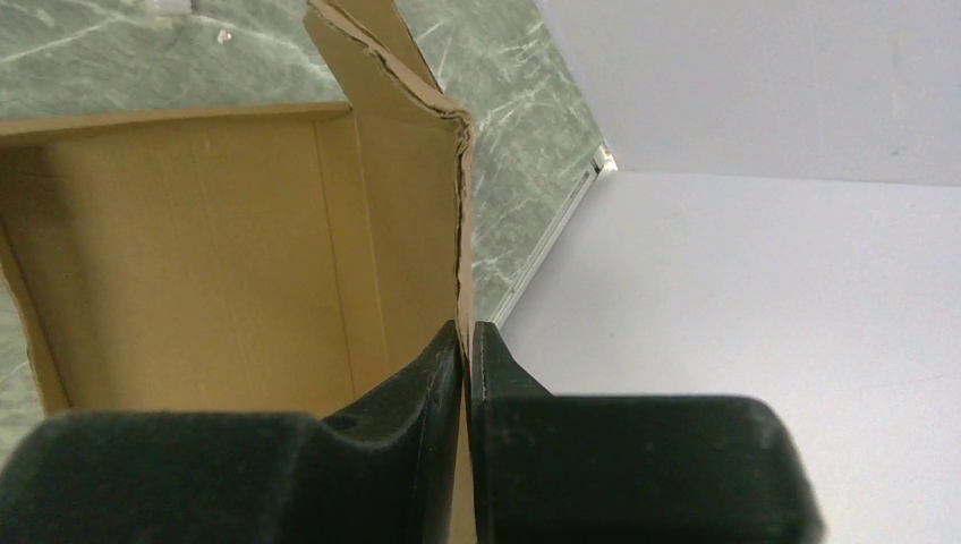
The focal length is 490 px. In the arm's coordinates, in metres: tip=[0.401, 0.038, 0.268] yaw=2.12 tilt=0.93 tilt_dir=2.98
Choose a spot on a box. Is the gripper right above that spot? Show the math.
Box: pixel (235, 240)
Where the gripper would land: (236, 237)
Offset right in the image ≈ -0.001 m
Offset up in the image ≈ -0.003 m
Image right, in the arm's axes = (cos(yaw), sin(yaw)) = (cos(2.12), sin(2.12)) = (-0.522, 0.853)
Image up, in the arm's axes = (-sin(yaw), cos(yaw)) = (-0.853, -0.522)
Move = offset right × image right + offset up × image up = -0.001 × (-0.522, 0.853) + (-0.003) × (-0.853, -0.522) = (0.003, 0.001) m
Goal = tip + move = (0.401, 0.038) + (0.003, 0.001) = (0.404, 0.039) m
Length of the move = √(0.003² + 0.001²) = 0.003 m
Lined up (within 0.02 m)? 0.003 < 0.02, so yes
